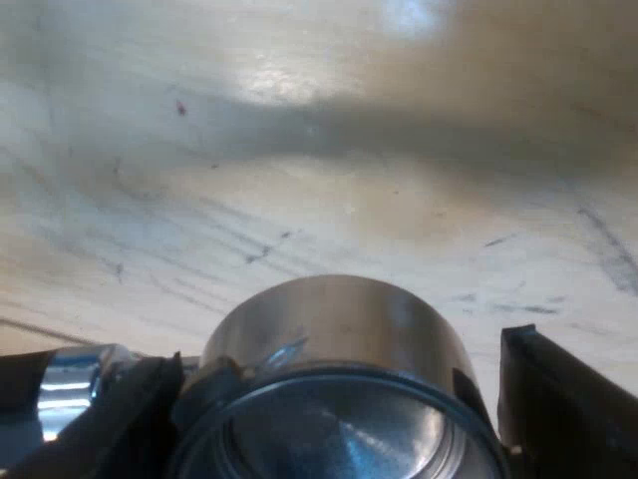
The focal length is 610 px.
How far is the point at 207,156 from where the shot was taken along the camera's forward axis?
0.755ft

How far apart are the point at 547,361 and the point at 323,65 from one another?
0.140 metres

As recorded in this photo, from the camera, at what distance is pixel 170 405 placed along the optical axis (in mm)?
95

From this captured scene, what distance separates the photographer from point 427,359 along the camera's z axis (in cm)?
9.8

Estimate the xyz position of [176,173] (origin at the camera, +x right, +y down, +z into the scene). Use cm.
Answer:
(-5.9, -3.0, 23.7)

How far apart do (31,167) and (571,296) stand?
21.7 cm

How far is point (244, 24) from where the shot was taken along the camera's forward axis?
0.205m

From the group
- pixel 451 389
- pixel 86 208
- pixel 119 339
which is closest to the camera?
pixel 451 389

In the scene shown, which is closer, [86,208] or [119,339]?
[86,208]

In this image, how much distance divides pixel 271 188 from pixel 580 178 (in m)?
0.108

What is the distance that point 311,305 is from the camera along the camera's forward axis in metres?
0.107

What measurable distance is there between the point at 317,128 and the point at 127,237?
9.8 cm

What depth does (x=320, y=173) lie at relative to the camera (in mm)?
223

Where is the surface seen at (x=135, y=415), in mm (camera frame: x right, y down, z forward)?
(-26, 22, 82)

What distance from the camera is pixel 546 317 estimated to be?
22.9cm

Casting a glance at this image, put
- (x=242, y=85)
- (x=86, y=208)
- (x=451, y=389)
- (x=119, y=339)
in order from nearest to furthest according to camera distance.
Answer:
(x=451, y=389), (x=242, y=85), (x=86, y=208), (x=119, y=339)

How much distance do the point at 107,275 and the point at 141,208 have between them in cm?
4.1

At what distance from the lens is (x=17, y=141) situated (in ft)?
0.809

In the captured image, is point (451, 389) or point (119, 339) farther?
point (119, 339)

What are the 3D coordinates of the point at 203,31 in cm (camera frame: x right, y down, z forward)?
(-4.2, -7.5, 20.9)

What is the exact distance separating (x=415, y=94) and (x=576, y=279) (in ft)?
0.289

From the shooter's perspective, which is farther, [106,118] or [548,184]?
[106,118]

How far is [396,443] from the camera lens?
0.377ft
